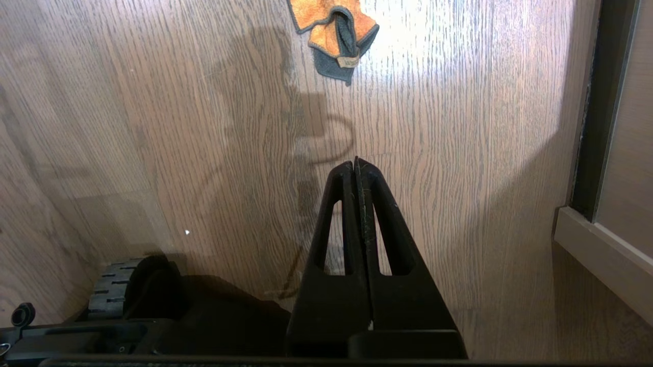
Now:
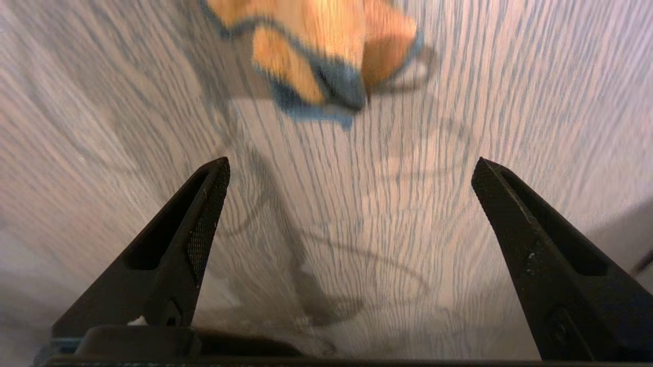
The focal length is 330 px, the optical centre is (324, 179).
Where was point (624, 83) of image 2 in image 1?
[485, 71]
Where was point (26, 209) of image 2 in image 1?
[160, 134]
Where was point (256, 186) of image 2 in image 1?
[297, 125]
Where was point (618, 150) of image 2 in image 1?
[500, 116]
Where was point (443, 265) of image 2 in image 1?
[415, 216]
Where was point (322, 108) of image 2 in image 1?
[337, 65]
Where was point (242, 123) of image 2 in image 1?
[297, 81]
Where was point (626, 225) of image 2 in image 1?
[532, 183]
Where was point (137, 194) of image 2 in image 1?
[228, 127]
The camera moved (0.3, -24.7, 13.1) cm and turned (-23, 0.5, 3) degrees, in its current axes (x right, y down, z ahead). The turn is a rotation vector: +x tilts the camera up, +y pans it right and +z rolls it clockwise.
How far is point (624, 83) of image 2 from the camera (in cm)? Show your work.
Match in image 1: (485, 71)
Lens distortion: too large to triangulate
Estimated depth ≈ 20.7 cm
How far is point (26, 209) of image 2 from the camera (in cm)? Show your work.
Match in image 1: (160, 134)
Lens distortion: small
Corrected for the turn = (160, 134) rotated by (23, -0.5, -3) degrees = (126, -7)
Shift in y = -7 - 209 = -216 px
Pixels from centre = -7 - 179 = -186 px
Depth = (focal length * move down - pixels from centre * move ahead) / shift = (330 * (-24.7) - (-186) * 13.1) / (-216) = (-8151 - (-2436.6)) / (-216) = -5714.4 / (-216) = 26.5 cm
